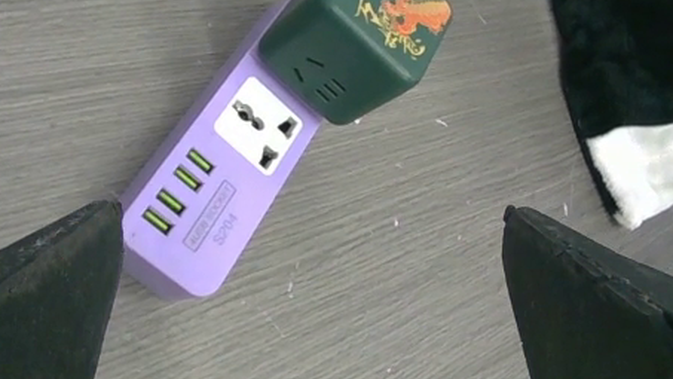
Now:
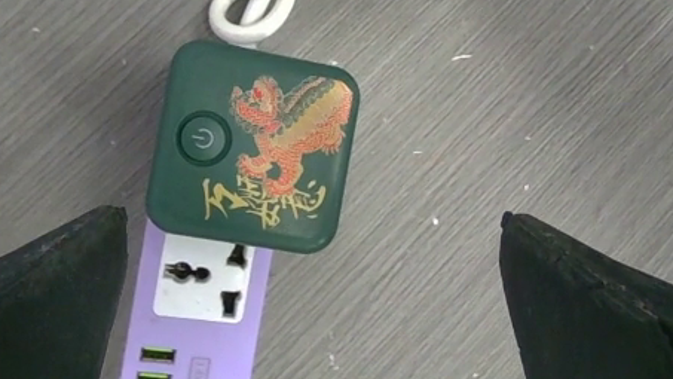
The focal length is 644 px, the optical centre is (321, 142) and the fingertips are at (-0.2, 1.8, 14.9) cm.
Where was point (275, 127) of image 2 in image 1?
out of view
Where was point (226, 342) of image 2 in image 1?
[253, 185]
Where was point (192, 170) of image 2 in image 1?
out of view
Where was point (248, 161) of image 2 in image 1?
[389, 4]
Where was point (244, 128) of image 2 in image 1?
out of view
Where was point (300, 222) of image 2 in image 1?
[405, 58]
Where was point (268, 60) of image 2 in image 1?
out of view
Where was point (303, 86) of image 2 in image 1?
out of view
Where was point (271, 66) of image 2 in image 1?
out of view
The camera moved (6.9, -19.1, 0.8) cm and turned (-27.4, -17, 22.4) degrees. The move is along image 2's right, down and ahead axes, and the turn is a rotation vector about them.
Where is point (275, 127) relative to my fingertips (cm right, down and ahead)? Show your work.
Match in image 1: out of view, so can't triangulate
Estimated depth ≈ 18.5 cm
Right of the camera = (x − centre x) × depth ÷ focal length = (275 − 321) × 18.5 ÷ 644 = -1.3 cm
Down from the camera = (y − centre y) × depth ÷ focal length = (127 − 142) × 18.5 ÷ 644 = -0.4 cm
Offset = (right, down, depth) − fingertips = (-1.3, -0.4, 18.5) − (-0.2, 1.8, 14.9) = (-1.1, -2.2, 3.6) cm
Between the fingers? no
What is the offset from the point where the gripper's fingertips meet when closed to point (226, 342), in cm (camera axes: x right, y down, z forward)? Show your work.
Match in image 1: (253, 185)
Lens distortion: small
With the camera's turn undone = (253, 185) rotated by (27.4, 17, -22.4) degrees = (405, -149)
Parallax in y = -149 − 342 = -491 px
Pixels from centre = -149 − 142 = -291 px
Depth = (focal length × move down − pixels from centre × move ahead) ÷ parallax = (644 × (-19.1) − (-291) × 0.8) ÷ (-491) = (-12300.4 − (-232.8)) ÷ (-491) = -12067.6 ÷ (-491) = 24.6 cm
Right of the camera = (x − centre x) × depth ÷ focal length = (226 − 321) × 24.6 ÷ 644 = -3.6 cm
Down from the camera = (y − centre y) × depth ÷ focal length = (342 − 142) × 24.6 ÷ 644 = 7.6 cm
Offset = (right, down, depth) − fingertips = (-3.6, 7.6, 24.6) − (-0.2, 1.8, 14.9) = (-3.4, 5.8, 9.7) cm
Between the fingers? no
